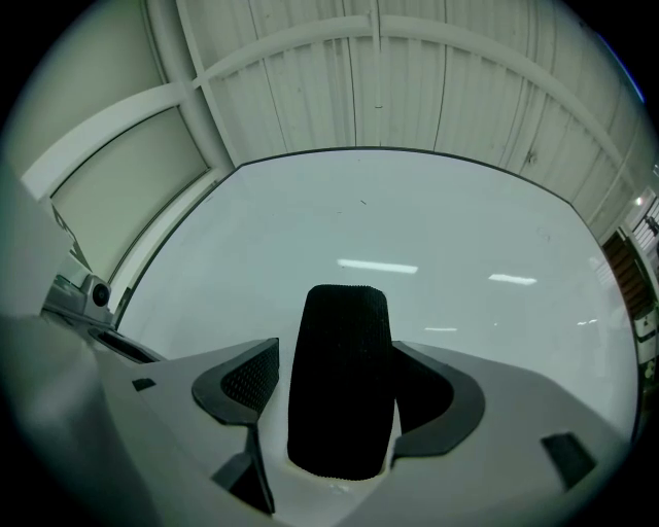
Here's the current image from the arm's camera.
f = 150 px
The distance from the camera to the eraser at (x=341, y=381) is 7.0 cm.
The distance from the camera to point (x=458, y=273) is 12.7 cm.
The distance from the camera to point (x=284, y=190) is 26.0 cm.
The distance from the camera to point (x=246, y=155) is 125.8 cm.
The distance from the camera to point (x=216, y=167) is 126.1 cm.
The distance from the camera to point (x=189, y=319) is 13.7 cm.
